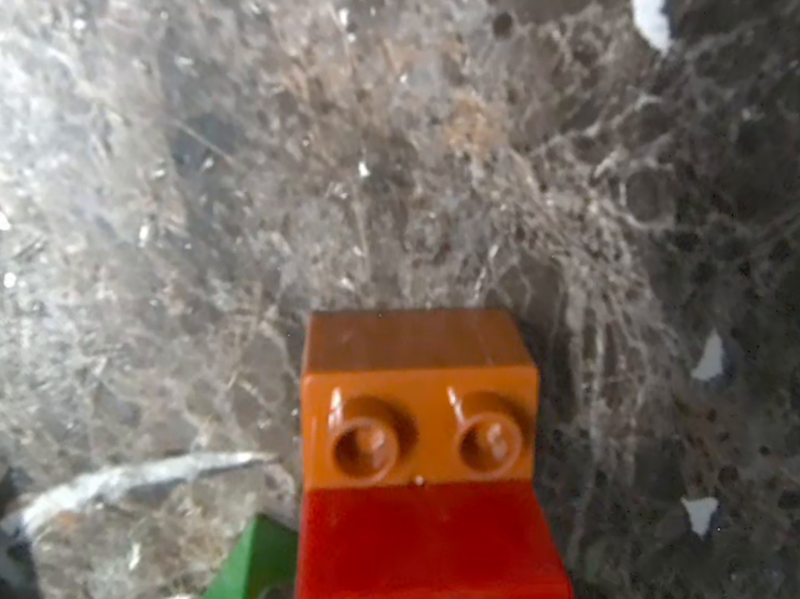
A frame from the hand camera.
- Does the glossy orange brick at <417, 385> measure wider than 2 centimeters across?
- yes
- From the camera, how far is the glossy orange brick at <417, 385>? Answer in a sentence.
- From the viewpoint of this photo, the glossy orange brick at <417, 385> is 9.6 centimeters away.
- So how far away from us is the green brick at <266, 546> in this picture? Answer in a sentence.
- The depth of the green brick at <266, 546> is 11.6 centimeters.
- How far is it from the green brick at <266, 546> over to the glossy orange brick at <417, 385>? Answer in a sentence.
- As the crow flies, the green brick at <266, 546> to the glossy orange brick at <417, 385> is 4.2 centimeters.
